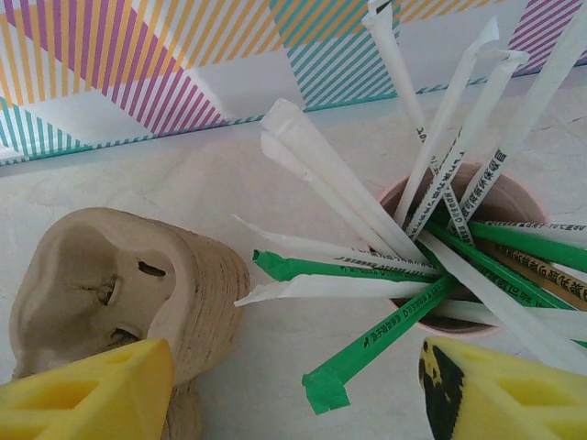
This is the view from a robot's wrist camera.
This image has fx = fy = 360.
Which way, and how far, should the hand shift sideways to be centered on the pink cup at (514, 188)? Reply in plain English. 0.118 meters to the right or so.
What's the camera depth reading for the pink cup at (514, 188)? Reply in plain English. Roughly 0.191 meters.
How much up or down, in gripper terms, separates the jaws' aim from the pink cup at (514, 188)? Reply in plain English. 0.004 meters up relative to the gripper axis.
